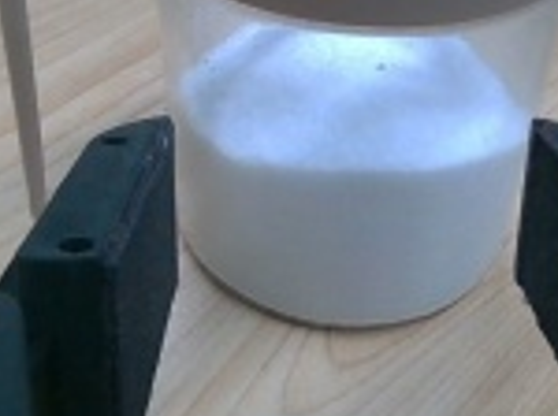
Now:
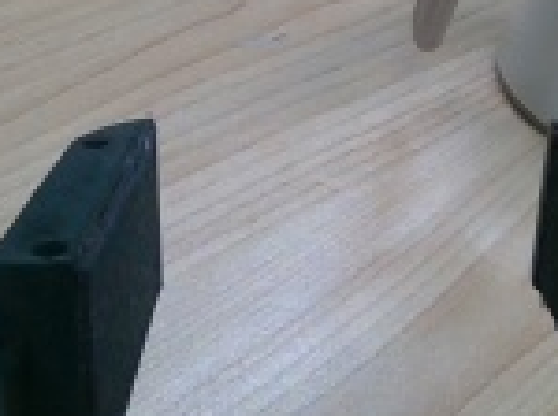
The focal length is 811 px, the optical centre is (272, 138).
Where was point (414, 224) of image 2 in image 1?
out of view
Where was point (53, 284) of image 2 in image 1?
on the gripper
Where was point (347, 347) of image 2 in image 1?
out of view
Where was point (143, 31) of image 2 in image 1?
out of view
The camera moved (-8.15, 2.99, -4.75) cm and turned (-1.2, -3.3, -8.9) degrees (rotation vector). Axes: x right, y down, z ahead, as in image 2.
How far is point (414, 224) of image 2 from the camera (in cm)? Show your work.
Same point in image 1: out of view, so can't triangulate
Depth ~ 19.8 cm
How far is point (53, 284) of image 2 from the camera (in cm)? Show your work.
Same point in image 1: it moves with the camera, so can't triangulate
Depth ~ 7.1 cm
